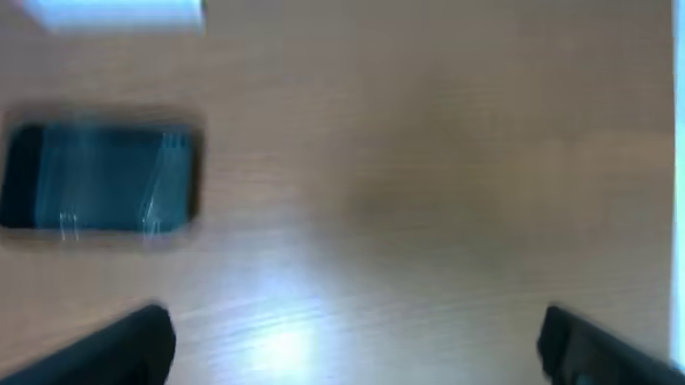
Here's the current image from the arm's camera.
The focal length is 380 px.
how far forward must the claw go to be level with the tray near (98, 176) ~30.7 centimetres
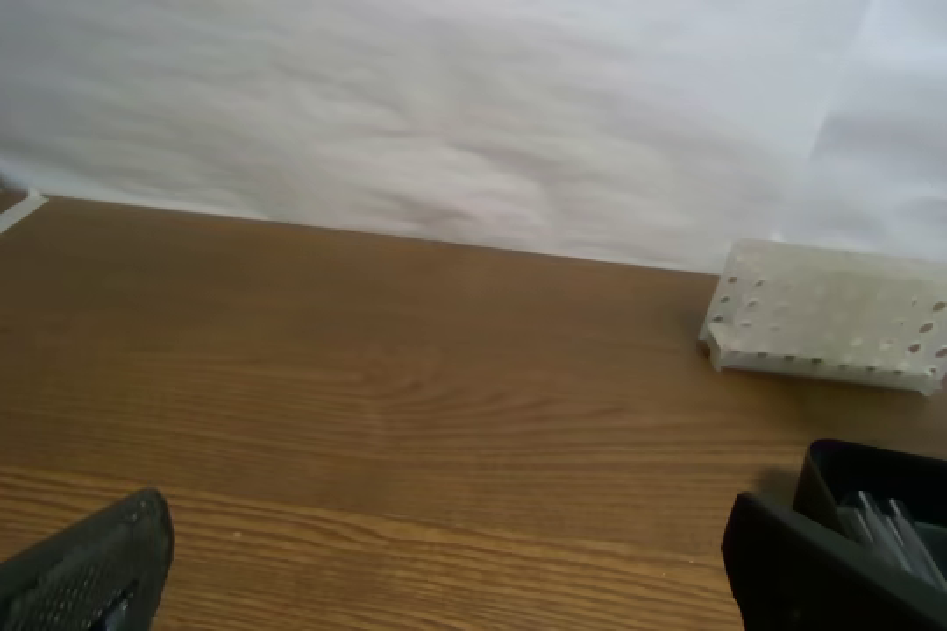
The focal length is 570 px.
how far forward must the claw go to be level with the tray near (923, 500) ~19.8 centimetres
